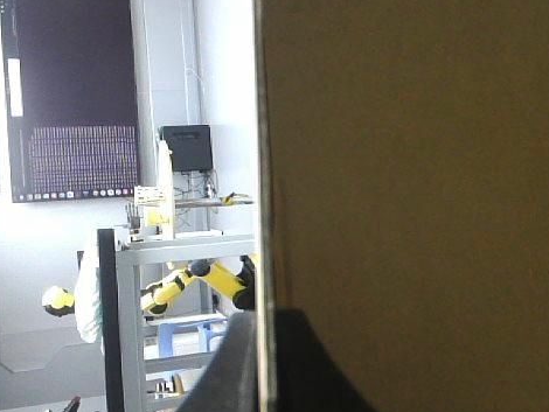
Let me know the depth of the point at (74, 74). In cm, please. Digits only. 462
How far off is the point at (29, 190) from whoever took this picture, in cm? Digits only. 454
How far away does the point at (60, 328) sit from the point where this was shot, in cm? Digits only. 463
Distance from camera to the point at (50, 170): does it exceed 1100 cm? No
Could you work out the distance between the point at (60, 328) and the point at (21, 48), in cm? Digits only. 224
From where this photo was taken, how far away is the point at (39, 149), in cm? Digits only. 455
